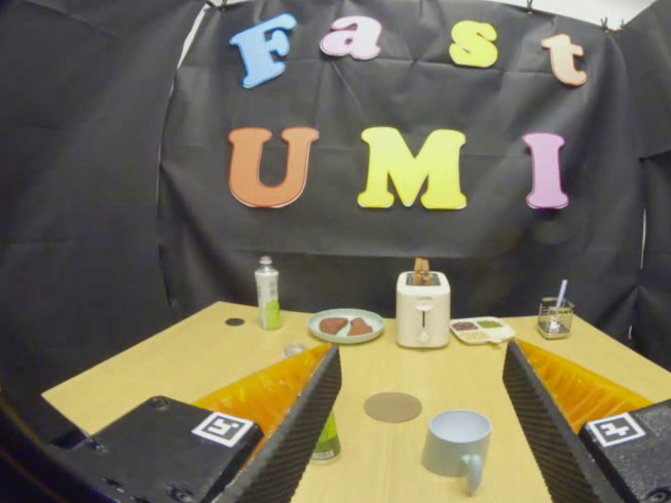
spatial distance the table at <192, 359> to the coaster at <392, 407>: 16.1 inches
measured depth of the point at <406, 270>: 39.6 inches
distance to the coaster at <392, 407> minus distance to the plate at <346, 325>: -14.6 inches
